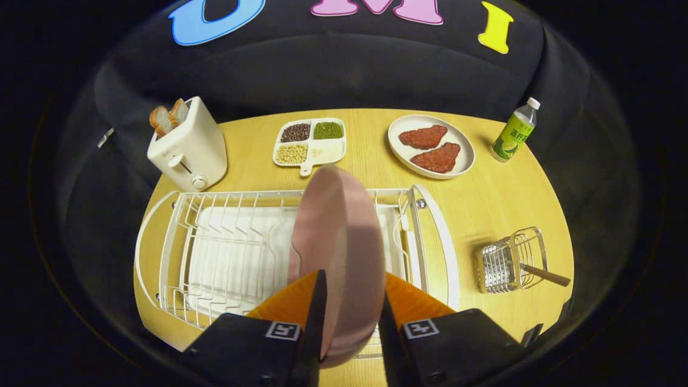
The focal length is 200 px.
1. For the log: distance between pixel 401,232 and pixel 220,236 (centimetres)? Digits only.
31.8
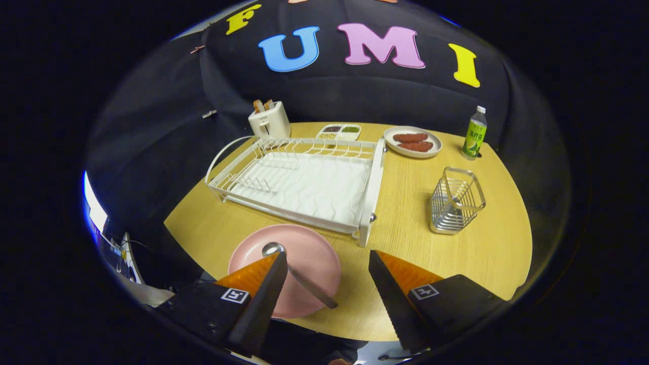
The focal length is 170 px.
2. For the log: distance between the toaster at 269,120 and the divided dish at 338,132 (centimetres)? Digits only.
26.5
